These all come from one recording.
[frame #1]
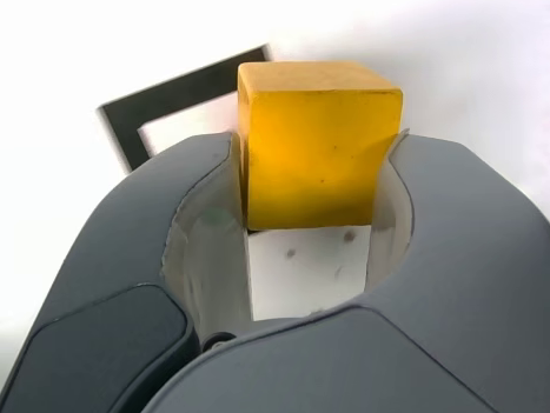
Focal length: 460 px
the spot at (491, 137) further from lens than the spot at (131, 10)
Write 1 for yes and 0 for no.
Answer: 1
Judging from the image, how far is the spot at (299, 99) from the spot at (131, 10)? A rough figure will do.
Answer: About 157 millimeters.
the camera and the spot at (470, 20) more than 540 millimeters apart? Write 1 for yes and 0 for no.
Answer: 0
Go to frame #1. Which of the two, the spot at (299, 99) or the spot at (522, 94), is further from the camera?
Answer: It would be the spot at (522, 94).
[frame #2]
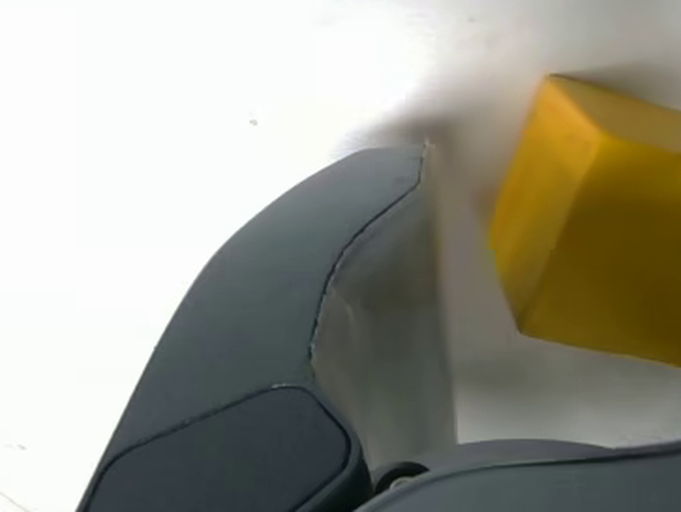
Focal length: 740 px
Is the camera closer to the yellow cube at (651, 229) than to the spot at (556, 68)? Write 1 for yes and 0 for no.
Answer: 1
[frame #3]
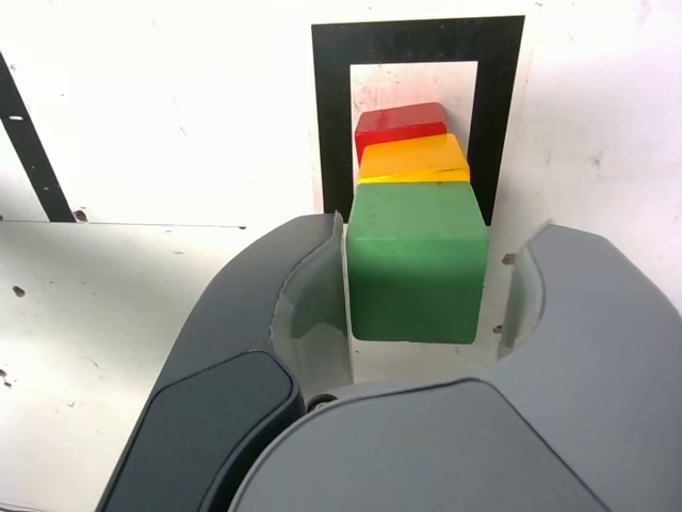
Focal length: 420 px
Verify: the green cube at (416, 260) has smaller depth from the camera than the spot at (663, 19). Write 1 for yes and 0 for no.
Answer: 1
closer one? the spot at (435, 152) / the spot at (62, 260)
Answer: It looks like the spot at (435, 152) is nearer.
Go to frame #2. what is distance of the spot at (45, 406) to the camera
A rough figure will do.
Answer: That's 190 millimeters.
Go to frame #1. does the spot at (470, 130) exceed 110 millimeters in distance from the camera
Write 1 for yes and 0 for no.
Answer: 1
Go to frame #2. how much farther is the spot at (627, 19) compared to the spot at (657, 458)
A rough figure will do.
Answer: Roughly 84 millimeters farther from the camera.
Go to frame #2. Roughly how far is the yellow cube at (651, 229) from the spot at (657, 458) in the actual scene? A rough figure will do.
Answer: Close to 72 millimeters.
